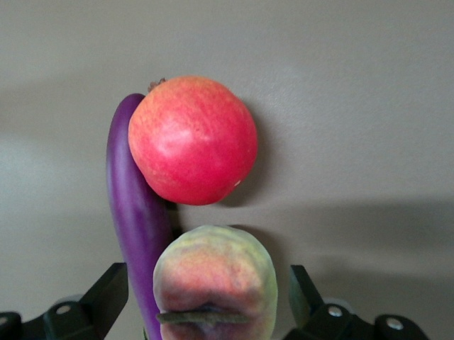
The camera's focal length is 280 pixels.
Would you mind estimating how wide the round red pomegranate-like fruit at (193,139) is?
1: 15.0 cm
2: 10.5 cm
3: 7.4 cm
3
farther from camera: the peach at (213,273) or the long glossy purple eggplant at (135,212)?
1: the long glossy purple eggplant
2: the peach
1
